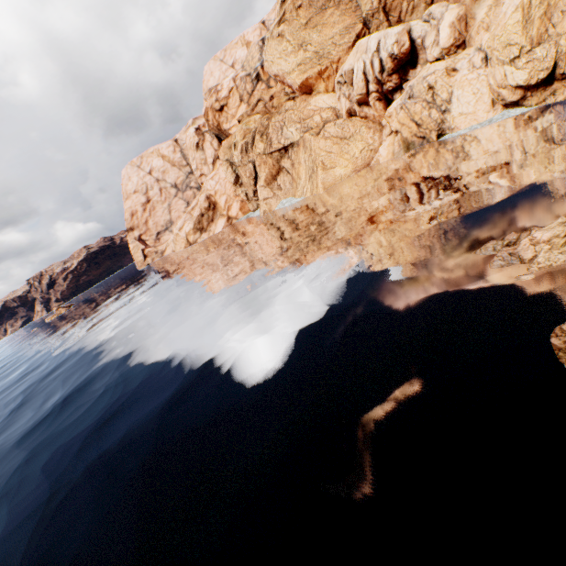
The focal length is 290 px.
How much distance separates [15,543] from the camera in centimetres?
978

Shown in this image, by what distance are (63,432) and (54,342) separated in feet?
119

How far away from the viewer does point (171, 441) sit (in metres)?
10.4

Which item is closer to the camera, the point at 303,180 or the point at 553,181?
the point at 553,181

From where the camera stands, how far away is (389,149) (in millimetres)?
36514

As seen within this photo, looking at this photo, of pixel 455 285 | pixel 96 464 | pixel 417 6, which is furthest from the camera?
pixel 417 6

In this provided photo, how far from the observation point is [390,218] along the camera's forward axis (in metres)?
18.6

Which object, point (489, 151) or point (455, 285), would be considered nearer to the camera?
point (455, 285)

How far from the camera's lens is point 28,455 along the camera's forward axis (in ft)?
49.1

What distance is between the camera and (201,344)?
16310 mm

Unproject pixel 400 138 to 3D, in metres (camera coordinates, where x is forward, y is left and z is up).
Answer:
(34.52, -13.72, 16.93)

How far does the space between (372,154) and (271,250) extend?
2331 cm

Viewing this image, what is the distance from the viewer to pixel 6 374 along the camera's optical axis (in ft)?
132

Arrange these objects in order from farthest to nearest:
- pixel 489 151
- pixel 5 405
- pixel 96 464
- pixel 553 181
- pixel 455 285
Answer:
pixel 5 405 > pixel 489 151 > pixel 553 181 > pixel 96 464 > pixel 455 285

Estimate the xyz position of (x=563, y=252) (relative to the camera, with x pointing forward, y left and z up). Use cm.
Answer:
(859, -817, 88)

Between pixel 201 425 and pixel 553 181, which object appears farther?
pixel 553 181

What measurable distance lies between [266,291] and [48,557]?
1373 cm

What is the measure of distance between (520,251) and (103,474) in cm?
1622

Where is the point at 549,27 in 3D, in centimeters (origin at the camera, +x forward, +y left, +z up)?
(2075, -1865, 1788)

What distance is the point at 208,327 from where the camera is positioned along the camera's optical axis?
58.8ft

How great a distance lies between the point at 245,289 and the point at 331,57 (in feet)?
135

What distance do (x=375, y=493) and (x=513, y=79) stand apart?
104 ft

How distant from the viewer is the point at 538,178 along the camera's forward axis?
13.6 meters
